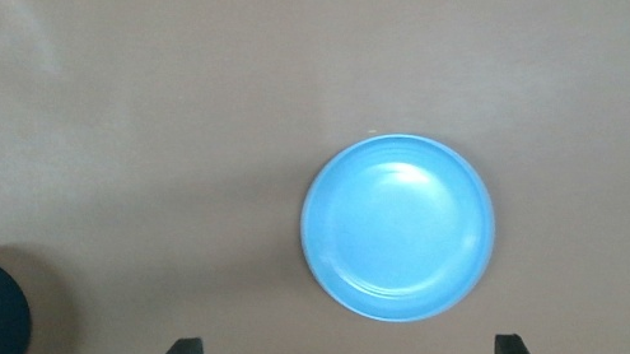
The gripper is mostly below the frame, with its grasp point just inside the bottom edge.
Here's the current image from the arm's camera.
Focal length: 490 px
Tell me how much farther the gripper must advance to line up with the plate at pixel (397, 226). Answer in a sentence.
Only counting the approach direction, the plate at pixel (397, 226) is forward of the fingertip plane by 36.3 cm.

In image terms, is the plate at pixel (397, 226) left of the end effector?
nope

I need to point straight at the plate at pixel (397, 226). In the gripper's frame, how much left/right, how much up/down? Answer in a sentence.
Aligning the claw with the plate at pixel (397, 226) in the gripper's frame takes 3.1 cm right and 4.8 cm down.

